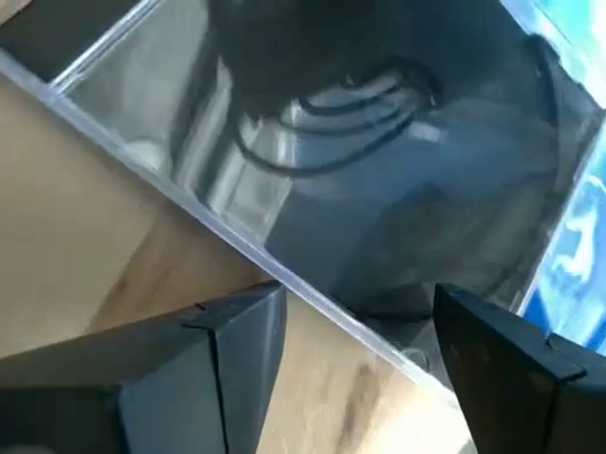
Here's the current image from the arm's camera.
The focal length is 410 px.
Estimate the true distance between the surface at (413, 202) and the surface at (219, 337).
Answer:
~9 centimeters
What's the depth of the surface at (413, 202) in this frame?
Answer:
~13 centimeters
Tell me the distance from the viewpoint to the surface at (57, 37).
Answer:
~9 centimeters
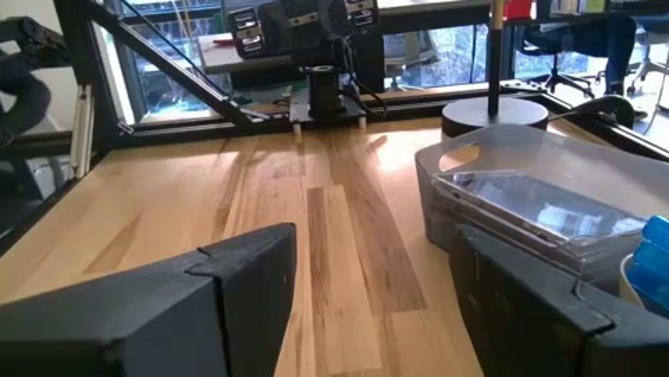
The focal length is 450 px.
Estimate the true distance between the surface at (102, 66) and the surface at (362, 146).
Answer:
~42 centimeters
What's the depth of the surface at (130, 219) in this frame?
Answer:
~51 centimeters
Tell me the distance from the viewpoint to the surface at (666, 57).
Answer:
~315 centimeters
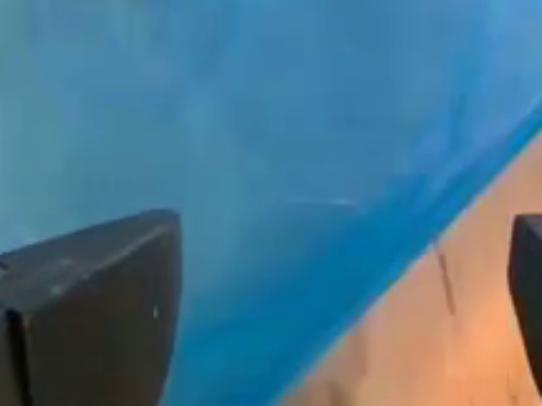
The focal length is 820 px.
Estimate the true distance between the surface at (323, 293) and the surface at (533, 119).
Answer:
~5 centimeters
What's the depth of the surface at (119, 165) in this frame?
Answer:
~17 centimeters
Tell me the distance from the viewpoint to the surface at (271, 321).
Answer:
~17 centimeters
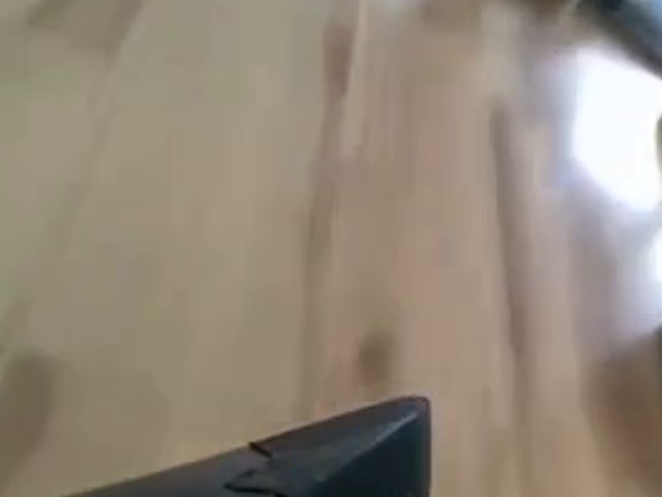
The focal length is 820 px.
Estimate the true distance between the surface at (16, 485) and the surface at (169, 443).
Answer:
~4 centimeters
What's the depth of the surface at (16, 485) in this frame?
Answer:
~22 centimeters
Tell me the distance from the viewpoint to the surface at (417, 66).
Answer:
~45 centimeters
